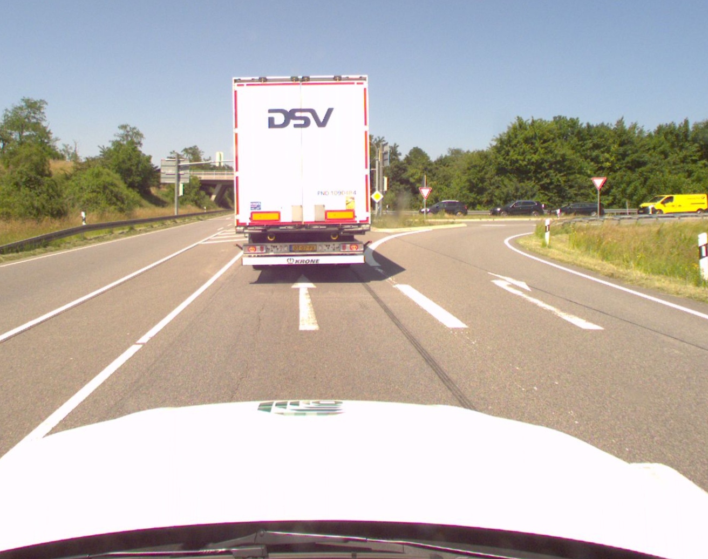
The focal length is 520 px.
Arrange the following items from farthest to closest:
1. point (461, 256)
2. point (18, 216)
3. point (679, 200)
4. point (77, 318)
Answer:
point (679, 200) → point (18, 216) → point (461, 256) → point (77, 318)

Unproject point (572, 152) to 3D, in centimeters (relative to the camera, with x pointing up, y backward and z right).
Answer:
(1261, -5368, 2130)

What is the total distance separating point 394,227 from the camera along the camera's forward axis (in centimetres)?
2788

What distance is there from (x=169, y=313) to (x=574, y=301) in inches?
239

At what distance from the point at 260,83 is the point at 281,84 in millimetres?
425

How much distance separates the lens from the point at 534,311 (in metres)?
7.76

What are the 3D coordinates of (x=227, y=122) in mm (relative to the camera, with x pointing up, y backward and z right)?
(2894, -9333, -2412)

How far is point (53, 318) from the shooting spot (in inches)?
274

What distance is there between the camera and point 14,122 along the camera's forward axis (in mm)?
70858

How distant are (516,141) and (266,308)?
5259 centimetres

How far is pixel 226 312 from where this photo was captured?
24.5 ft

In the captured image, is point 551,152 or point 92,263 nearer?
point 92,263

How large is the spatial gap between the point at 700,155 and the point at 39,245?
64.6 meters

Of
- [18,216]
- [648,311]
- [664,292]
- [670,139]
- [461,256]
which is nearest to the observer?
[648,311]

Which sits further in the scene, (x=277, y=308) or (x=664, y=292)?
(x=664, y=292)

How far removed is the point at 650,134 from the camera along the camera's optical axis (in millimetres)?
60427

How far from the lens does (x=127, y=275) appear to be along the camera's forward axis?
1114cm

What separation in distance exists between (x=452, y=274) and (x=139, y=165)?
225ft

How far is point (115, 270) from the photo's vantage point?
1207cm

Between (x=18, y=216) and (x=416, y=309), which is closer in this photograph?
(x=416, y=309)

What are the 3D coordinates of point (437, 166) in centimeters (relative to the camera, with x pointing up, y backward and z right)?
(1655, -7766, 1189)

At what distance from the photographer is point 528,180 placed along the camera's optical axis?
5489 cm

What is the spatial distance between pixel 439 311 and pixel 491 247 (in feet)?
39.8
